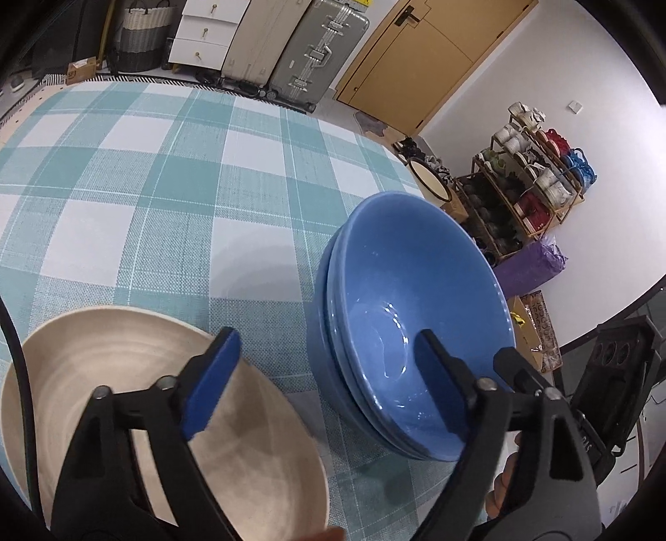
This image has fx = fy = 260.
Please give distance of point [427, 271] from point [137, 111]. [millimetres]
476
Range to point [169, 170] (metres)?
0.258
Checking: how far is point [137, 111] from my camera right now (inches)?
10.7
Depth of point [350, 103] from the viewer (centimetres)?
256.0
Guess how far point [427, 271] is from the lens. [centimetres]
24.0
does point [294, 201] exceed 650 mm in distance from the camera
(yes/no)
No.
